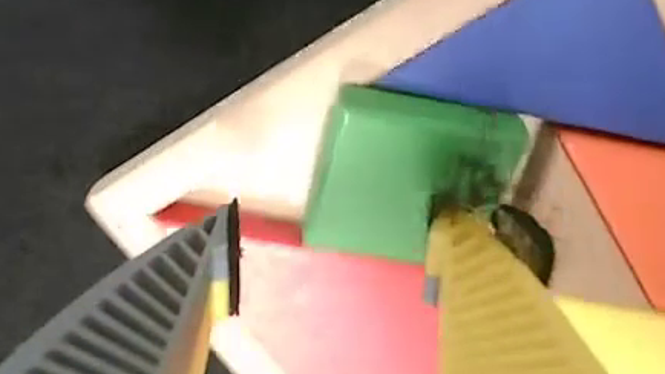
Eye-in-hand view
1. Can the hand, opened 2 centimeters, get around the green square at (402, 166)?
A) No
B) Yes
A
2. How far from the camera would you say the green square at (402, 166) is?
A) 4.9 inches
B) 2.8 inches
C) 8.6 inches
A
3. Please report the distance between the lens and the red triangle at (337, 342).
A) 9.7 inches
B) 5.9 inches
B
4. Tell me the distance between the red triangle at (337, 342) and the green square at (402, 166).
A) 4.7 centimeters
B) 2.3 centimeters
A
